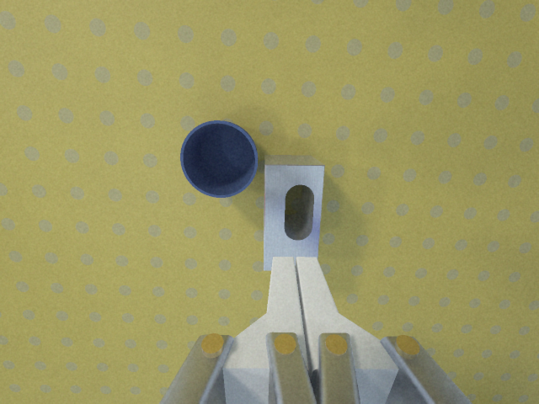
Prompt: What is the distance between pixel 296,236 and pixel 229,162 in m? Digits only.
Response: 0.076

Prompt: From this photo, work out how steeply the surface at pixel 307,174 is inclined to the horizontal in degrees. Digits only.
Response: 0

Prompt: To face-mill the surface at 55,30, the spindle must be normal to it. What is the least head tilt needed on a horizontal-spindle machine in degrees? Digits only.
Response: 90

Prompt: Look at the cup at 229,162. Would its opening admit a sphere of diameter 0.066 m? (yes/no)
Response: no

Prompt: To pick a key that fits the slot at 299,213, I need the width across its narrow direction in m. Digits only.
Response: 0.018

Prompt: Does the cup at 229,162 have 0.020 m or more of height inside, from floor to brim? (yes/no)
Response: yes

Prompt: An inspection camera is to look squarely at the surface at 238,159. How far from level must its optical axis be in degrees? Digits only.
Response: 90

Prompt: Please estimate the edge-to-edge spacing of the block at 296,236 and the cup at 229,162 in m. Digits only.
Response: 0.004

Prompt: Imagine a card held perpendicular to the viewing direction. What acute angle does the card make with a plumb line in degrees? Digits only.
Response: 73

